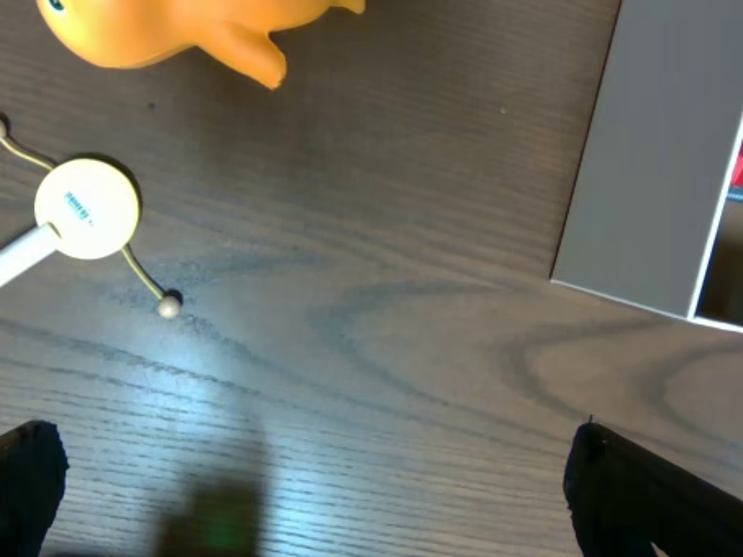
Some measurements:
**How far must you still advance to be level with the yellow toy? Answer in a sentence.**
I'd say 0.161 m.

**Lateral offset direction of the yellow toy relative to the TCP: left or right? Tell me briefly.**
My answer: left.

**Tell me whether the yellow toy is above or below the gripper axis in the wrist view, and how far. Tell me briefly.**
Looks like 0.069 m up.

